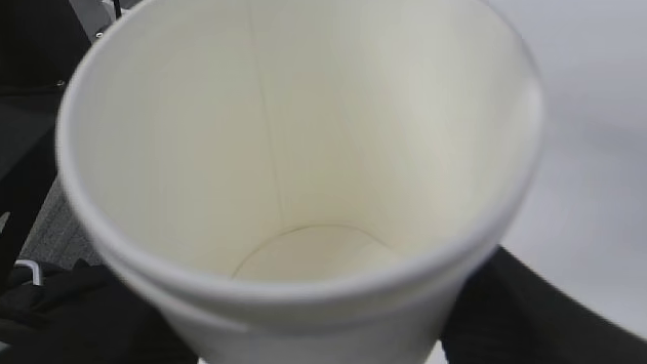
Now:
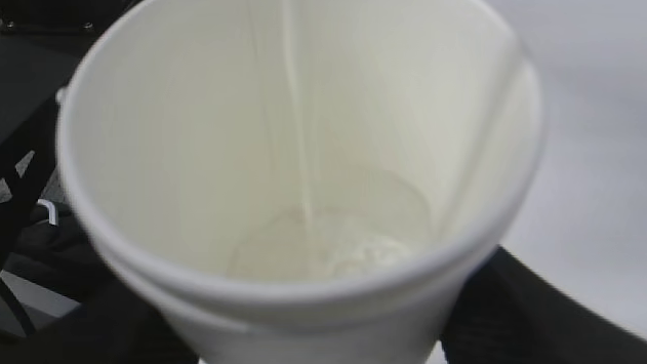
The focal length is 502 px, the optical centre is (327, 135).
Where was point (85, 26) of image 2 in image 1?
[57, 83]
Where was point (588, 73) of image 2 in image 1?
[552, 94]
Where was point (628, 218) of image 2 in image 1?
[601, 235]
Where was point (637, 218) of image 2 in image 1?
[610, 235]
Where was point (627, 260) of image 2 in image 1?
[603, 278]
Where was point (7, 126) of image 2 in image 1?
out of view
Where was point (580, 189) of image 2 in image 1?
[553, 209]
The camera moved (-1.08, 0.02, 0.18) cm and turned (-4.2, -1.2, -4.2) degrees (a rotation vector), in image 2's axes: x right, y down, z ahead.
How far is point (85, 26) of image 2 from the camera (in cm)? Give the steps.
Same point in image 1: (57, 83)
Lens distortion: small
Without the rotation = (57, 83) rotated by (4.2, 1.2, 4.2) degrees = (73, 27)
Parallax in x = 73 - 85 = -12 px
Pixels from centre = 73 - 327 = -254 px
Depth = (focal length · move right - pixels from centre · move ahead) / parallax = (502 · (-1.08) - (-254) · 0.18) / (-12) = (-542.16 - (-45.72)) / (-12) = -496.44 / (-12) = 41.4 cm
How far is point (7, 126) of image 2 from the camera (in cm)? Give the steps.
Same point in image 1: out of view, so can't triangulate
Depth by eye ≈ 36.1 cm
